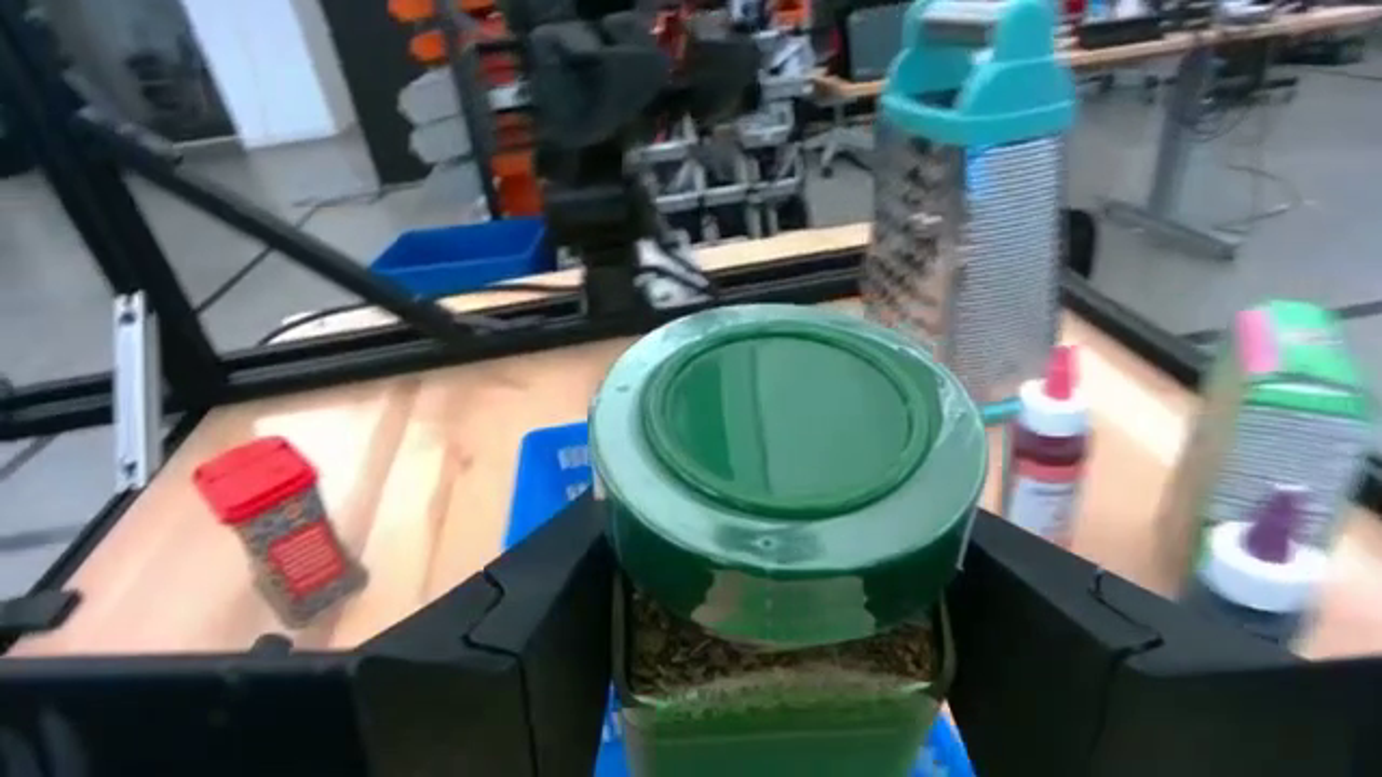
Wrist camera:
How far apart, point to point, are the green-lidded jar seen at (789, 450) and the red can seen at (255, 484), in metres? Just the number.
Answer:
0.352
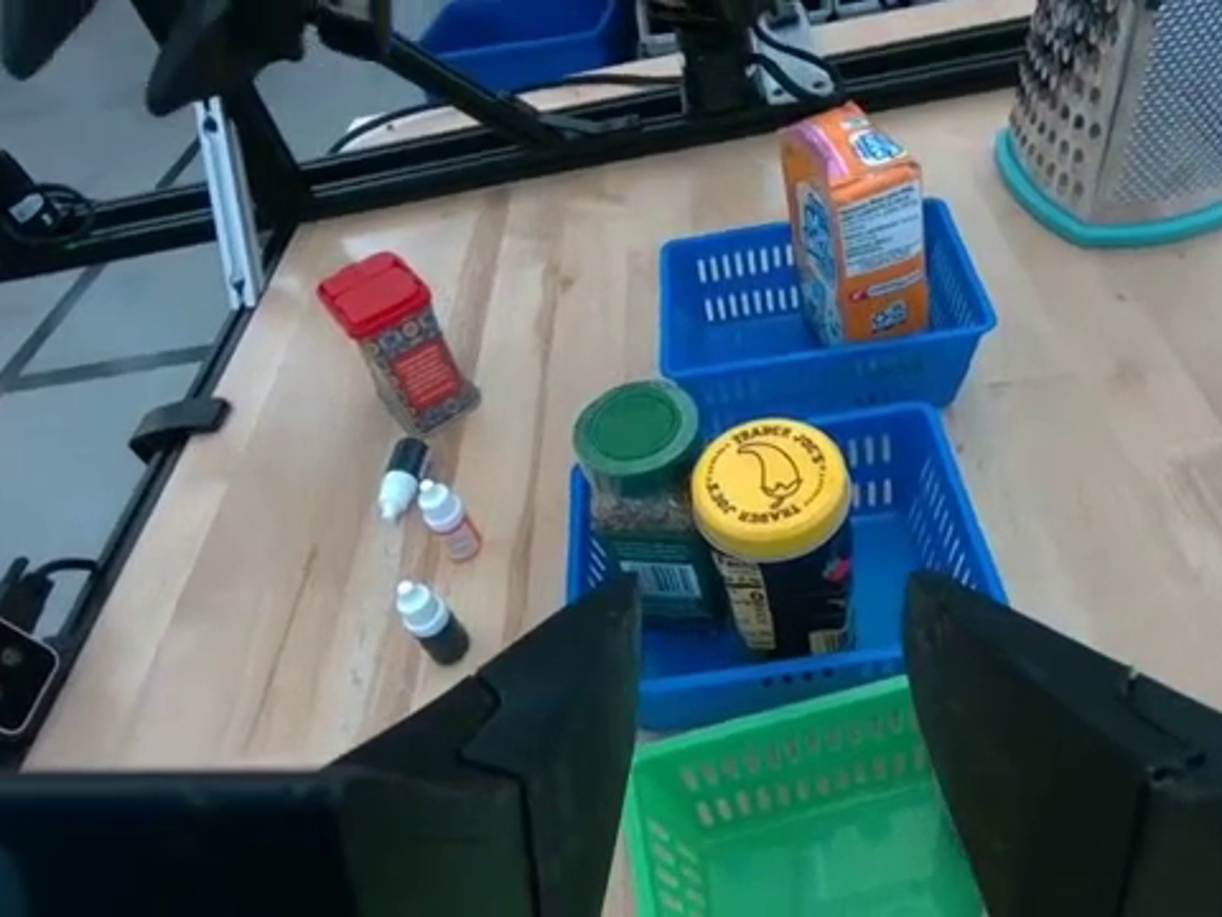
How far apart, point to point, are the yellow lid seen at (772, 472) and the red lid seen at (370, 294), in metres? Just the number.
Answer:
0.267
